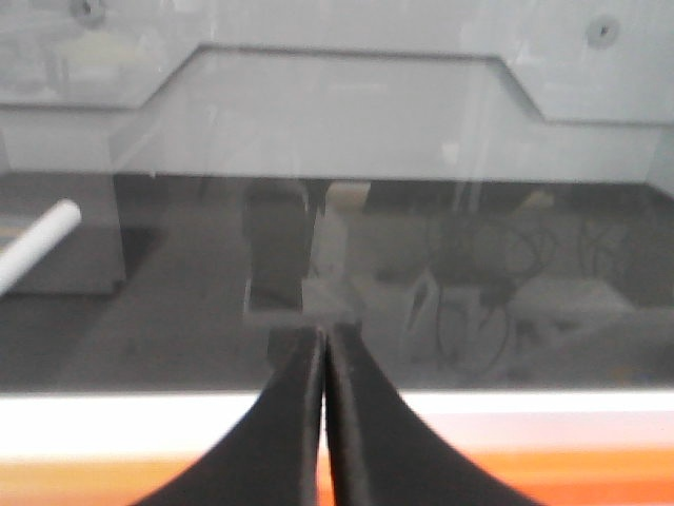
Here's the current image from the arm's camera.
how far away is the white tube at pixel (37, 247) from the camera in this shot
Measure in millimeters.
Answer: ~630 mm
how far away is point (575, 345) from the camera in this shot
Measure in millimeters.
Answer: ~530 mm
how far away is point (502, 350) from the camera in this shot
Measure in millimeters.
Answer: ~518 mm
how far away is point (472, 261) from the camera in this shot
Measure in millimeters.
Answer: ~682 mm
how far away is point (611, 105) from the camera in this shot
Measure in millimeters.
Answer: ~957 mm
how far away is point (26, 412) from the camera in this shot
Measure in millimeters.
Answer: ~285 mm
